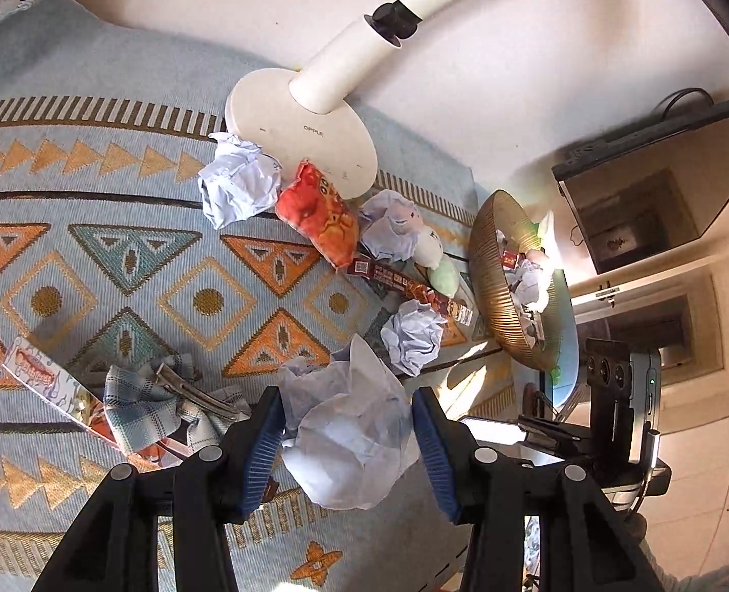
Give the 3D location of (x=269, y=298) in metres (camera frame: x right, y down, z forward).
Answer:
(-0.061, 0.001, 0.196)

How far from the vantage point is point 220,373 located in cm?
16.0

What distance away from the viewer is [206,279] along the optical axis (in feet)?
0.553

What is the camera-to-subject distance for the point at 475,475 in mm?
68

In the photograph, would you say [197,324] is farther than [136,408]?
Yes

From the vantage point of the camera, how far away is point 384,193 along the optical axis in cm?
24.4

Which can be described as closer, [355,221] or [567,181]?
[355,221]

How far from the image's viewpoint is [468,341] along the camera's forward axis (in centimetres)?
36.1

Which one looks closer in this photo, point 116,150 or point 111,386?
point 111,386

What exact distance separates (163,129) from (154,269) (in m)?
0.106

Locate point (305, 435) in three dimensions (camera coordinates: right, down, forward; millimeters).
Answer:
(-18, 42, 87)

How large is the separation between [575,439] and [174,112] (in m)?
0.388

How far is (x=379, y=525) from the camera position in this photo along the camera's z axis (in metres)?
0.202

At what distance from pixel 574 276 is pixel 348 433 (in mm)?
1812

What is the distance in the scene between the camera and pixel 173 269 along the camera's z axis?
155 mm

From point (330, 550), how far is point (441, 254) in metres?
0.276

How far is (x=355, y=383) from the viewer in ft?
0.322
